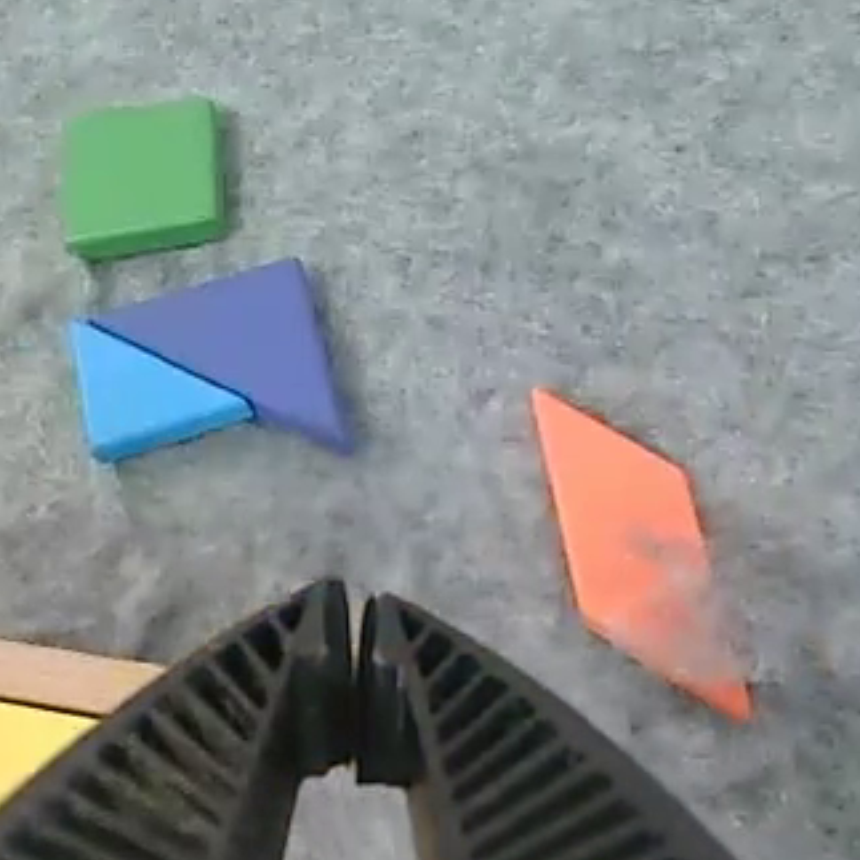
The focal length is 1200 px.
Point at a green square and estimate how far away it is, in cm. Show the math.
Position in the image: (139, 177)
Edge pixels: (58, 189), (228, 171)
Size in pixels = sqrt((228 - 58)^2 + (189 - 171)^2) = 171 px
Actual size ≈ 4.0 cm
Depth = focal length * actual size / size in pixels = 1200 * 4.0 / 171 = 28.1 cm
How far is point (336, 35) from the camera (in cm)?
30.1
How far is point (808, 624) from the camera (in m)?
0.226
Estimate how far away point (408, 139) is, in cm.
28.5
